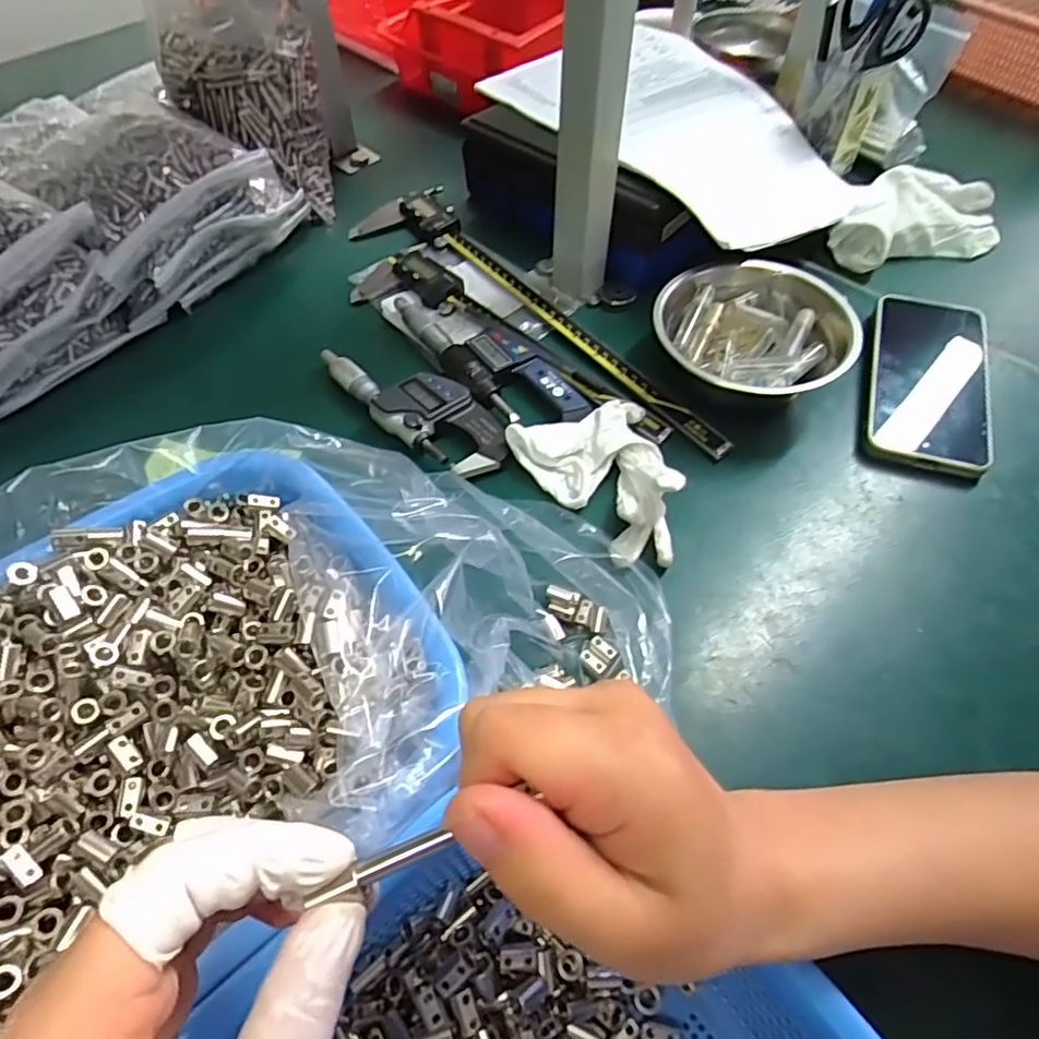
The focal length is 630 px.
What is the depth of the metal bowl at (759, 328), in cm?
42.5
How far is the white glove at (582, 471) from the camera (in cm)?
37.3
